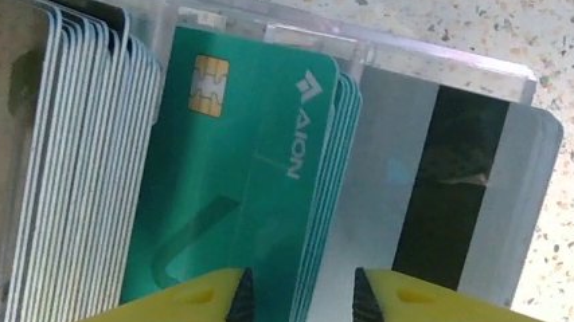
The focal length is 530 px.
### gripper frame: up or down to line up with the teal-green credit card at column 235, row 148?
It's up.

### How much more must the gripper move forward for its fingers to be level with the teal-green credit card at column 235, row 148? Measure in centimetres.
1.2 cm more.

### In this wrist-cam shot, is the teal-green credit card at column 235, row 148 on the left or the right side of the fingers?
Left, judging by the image.

